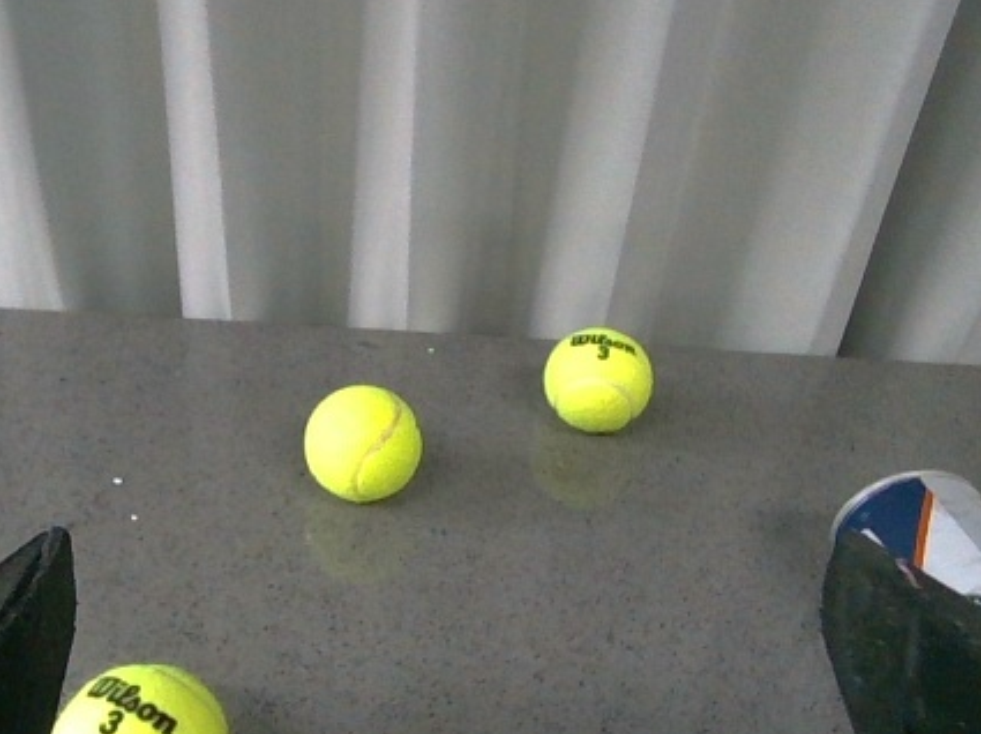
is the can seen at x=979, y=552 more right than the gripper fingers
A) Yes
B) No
A
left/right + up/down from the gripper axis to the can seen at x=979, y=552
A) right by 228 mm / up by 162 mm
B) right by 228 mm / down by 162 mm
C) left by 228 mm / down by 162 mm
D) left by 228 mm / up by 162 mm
B
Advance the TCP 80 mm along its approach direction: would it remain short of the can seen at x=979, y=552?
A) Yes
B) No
A
